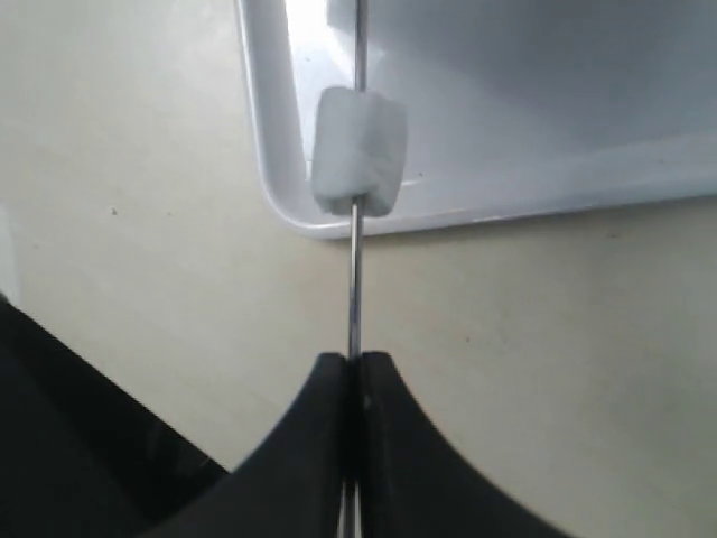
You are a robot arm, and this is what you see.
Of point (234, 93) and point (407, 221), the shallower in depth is point (407, 221).
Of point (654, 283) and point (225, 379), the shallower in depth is point (654, 283).
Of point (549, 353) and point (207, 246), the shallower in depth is point (549, 353).
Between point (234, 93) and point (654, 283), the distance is 18.5 cm.
